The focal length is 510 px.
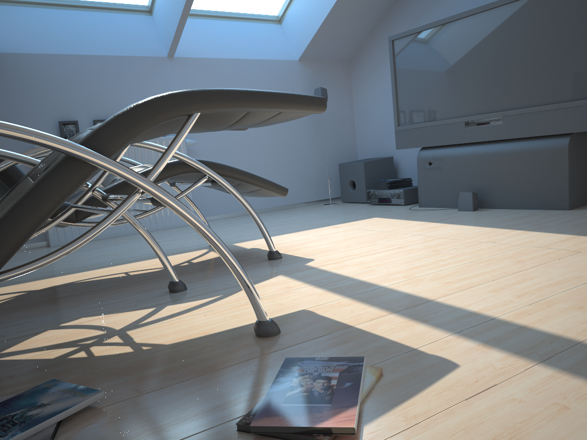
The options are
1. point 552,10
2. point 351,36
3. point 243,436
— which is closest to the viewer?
point 243,436

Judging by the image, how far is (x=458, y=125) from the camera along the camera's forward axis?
3882 millimetres

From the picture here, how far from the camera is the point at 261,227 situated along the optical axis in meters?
2.55

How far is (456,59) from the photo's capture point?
3833mm

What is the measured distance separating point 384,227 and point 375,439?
252 centimetres

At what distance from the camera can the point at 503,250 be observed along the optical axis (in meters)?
2.29

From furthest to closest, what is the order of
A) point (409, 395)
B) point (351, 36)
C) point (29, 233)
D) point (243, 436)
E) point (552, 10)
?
1. point (351, 36)
2. point (552, 10)
3. point (29, 233)
4. point (409, 395)
5. point (243, 436)

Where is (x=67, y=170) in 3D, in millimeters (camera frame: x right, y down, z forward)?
(-534, -117, 1201)

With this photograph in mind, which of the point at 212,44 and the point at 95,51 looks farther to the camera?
the point at 212,44

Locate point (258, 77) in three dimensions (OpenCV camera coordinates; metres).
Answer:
(-0.34, -1.40, 4.99)

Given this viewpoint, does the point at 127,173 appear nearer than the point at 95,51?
Yes

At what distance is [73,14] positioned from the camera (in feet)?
14.1

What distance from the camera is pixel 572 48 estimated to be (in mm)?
3180

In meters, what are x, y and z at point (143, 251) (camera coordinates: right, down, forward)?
(-0.97, 0.21, 3.28)

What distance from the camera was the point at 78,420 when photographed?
1.06 meters

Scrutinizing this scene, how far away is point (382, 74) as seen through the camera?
5.20 m

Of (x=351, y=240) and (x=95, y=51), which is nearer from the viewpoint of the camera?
(x=351, y=240)

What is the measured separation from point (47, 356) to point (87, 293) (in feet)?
2.63

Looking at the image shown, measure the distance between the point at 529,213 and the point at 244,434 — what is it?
2.90m

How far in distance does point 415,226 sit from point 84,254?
2.21 m

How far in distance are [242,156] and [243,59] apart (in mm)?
928

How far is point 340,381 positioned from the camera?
3.47ft

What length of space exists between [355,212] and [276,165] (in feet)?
3.93
